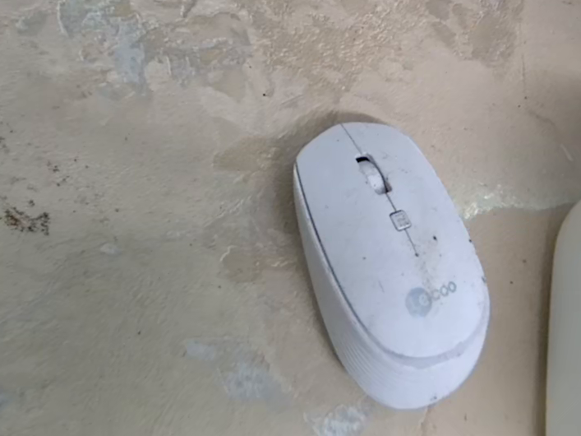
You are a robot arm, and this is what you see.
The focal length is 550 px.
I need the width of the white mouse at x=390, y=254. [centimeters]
I'd say 5.7cm.

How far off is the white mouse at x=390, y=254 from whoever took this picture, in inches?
It's roughly 7.2in from the lens.

